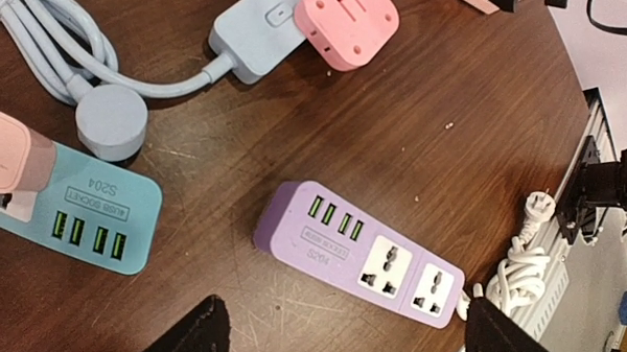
- Which direction, left or right, must x grow across the image so that the light blue power strip gets a smaller x than the pink adapter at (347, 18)?
- Right.
- If the pink adapter were exchanged with the light blue power strip, would the pink adapter have to travel leftward in the camera's view?
- Yes.
- A scan reads the image's pixels row by row starting from the bottom. Which does it reach first, the pink adapter or the light blue power strip?
- The light blue power strip.
- Which of the pink adapter or the light blue power strip would a ball rolled straight from the camera at constant speed hit first, if aimed at each in turn?
- The light blue power strip.
